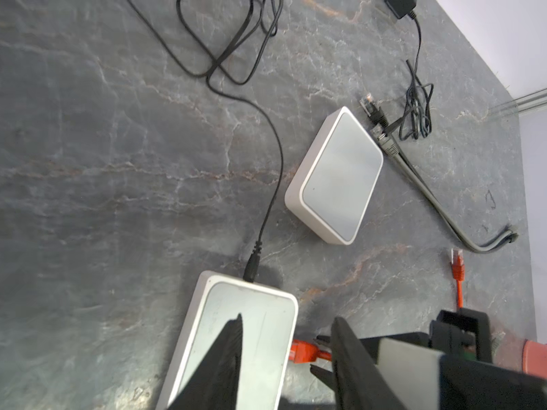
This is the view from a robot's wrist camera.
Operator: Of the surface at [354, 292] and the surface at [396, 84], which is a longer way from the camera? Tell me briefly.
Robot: Probably the surface at [396, 84].
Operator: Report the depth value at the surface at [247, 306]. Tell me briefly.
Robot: About 15.0 centimetres from the camera.
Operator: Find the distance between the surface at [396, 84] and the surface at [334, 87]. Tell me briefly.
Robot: Just about 12.0 centimetres.
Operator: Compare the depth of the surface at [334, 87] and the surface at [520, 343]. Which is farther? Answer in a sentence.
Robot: The surface at [520, 343] is more distant.
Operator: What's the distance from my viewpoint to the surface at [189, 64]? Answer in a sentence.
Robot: The surface at [189, 64] sits about 16.7 centimetres away.
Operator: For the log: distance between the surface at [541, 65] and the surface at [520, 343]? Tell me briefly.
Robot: Looks like 58.2 centimetres.
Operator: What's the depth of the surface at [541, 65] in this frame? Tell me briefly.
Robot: Close to 51.0 centimetres.
